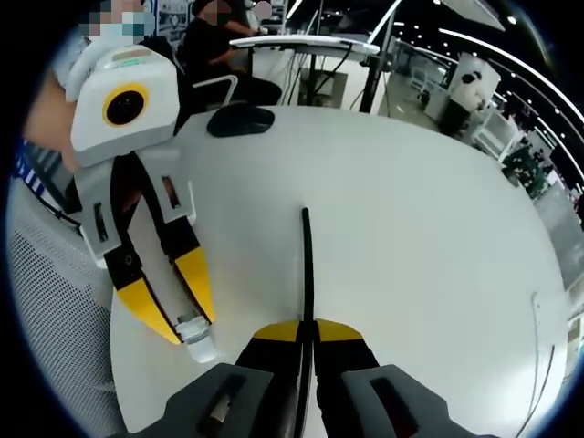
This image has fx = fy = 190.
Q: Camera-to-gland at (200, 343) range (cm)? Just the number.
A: 9.2
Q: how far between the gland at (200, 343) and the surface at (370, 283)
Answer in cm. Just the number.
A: 13.1
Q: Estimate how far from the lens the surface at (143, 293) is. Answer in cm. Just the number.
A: 7.7
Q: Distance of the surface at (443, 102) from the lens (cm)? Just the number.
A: 209.9
